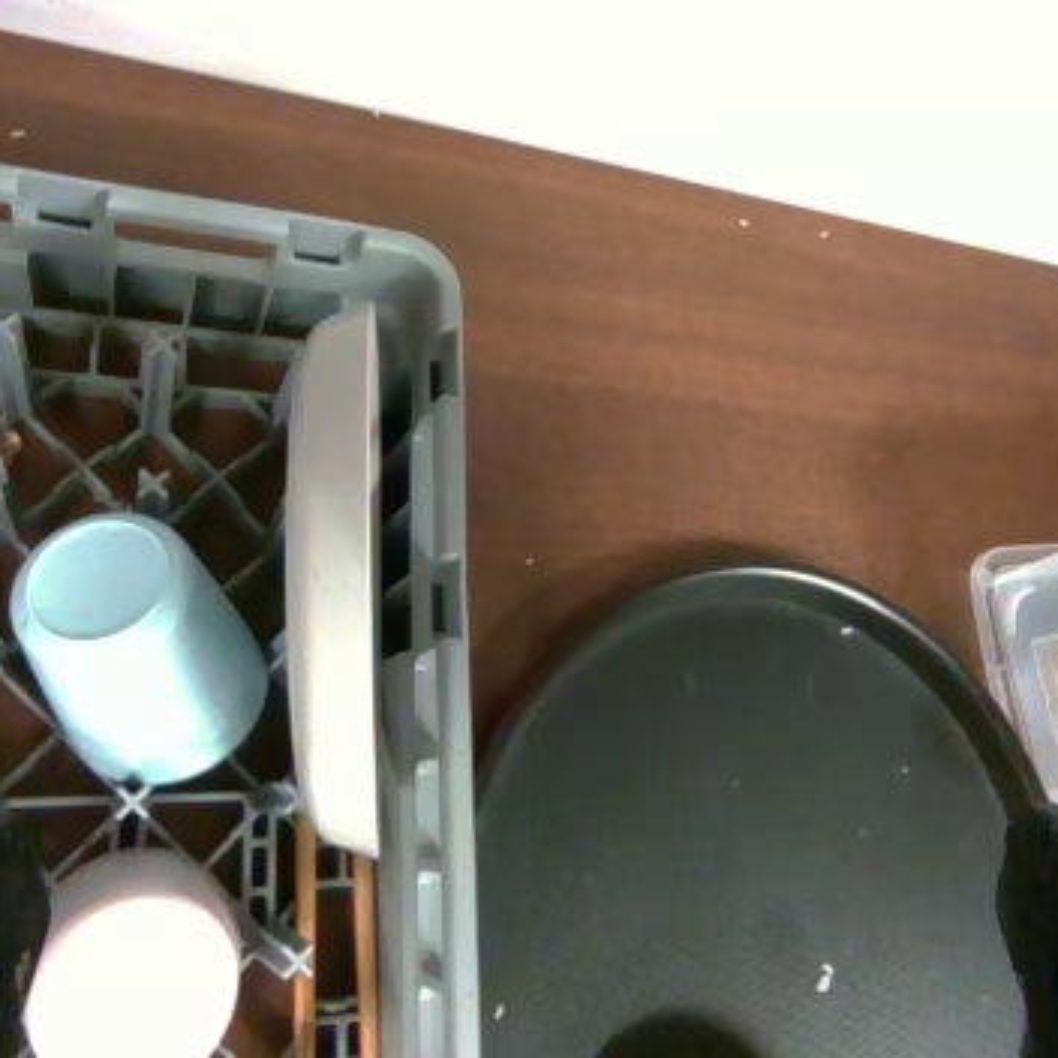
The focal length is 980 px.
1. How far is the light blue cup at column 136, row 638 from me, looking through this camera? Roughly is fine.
Close to 12 in.
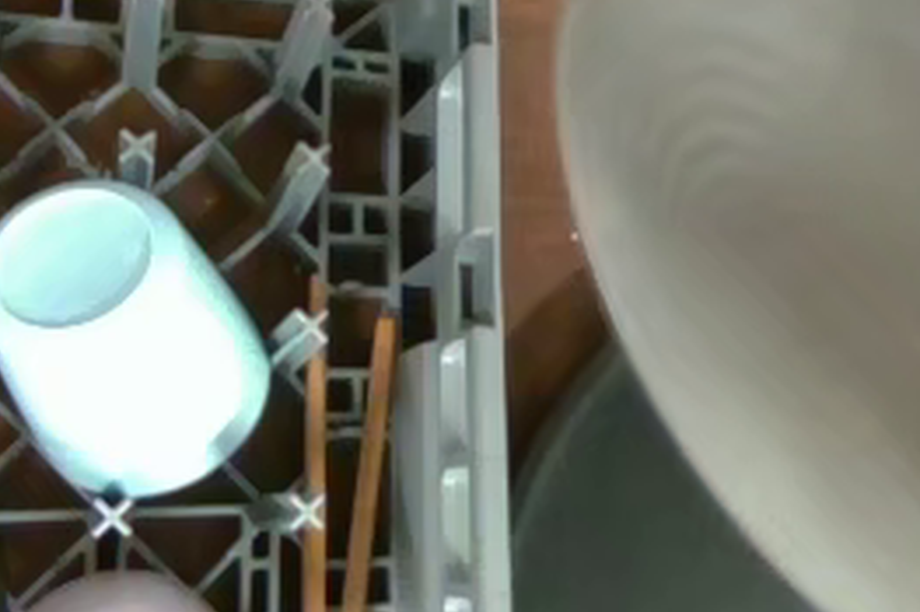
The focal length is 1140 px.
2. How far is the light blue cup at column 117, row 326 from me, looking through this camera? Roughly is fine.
Close to 12 in.
